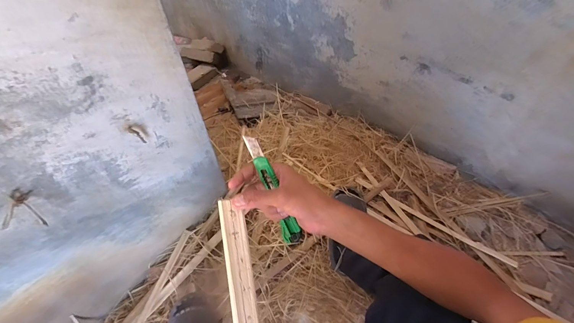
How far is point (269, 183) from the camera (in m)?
0.400
